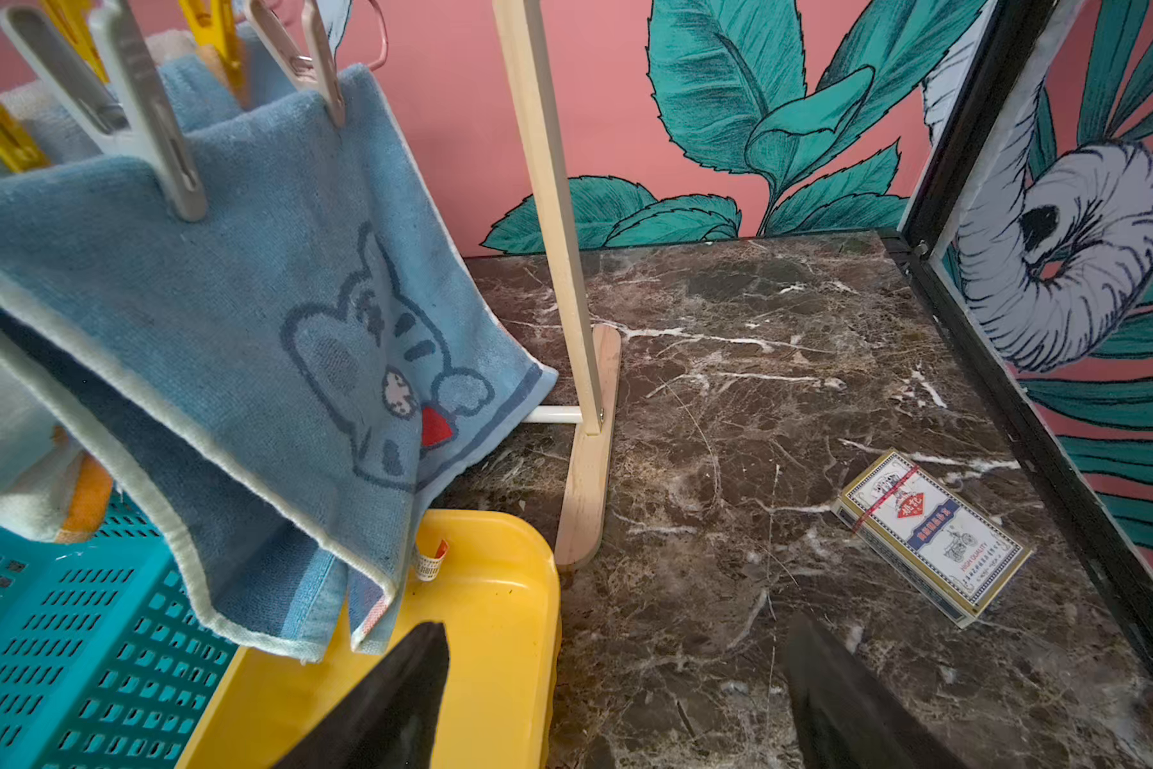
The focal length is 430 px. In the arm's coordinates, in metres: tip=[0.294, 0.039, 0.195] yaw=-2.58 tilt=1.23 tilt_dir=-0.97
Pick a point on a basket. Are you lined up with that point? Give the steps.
Basket: pixel (113, 666)
Where the gripper would land if lowered straight down: (641, 755)
Offset right in the picture ≈ -0.229 m
Offset up in the picture ≈ 0.019 m
Picture right, in the arm's axes = (cos(yaw), sin(yaw)) = (cos(-2.58), sin(-2.58)) = (-0.846, -0.533)
Picture up, in the arm's axes = (-sin(yaw), cos(yaw)) = (0.533, -0.846)
Move = offset right × picture right + offset up × picture up = -0.229 × (-0.846, -0.533) + 0.019 × (0.533, -0.846) = (0.204, 0.106) m
New position = tip + move = (0.294, 0.039) + (0.204, 0.106) = (0.498, 0.145) m
Length of the move = √(0.204² + 0.106²) = 0.230 m
Lined up (within 0.02 m)? 0.230 ≥ 0.02, so no
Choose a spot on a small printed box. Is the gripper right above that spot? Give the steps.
Small printed box: pixel (954, 554)
Where the gripper would land if lowered straight down: (641, 755)
Offset right in the picture ≈ 0.187 m
Offset up in the picture ≈ 0.085 m
Picture right, in the arm's axes = (cos(yaw), sin(yaw)) = (cos(-2.58), sin(-2.58)) = (-0.846, -0.533)
Picture up, in the arm's axes = (-sin(yaw), cos(yaw)) = (0.533, -0.846)
Move = offset right × picture right + offset up × picture up = 0.187 × (-0.846, -0.533) + 0.085 × (0.533, -0.846) = (-0.113, -0.172) m
New position = tip + move = (0.294, 0.039) + (-0.113, -0.172) = (0.181, -0.133) m
Length of the move = √((-0.113)² + (-0.172)²) = 0.206 m
Lined up (within 0.02 m)? 0.206 ≥ 0.02, so no
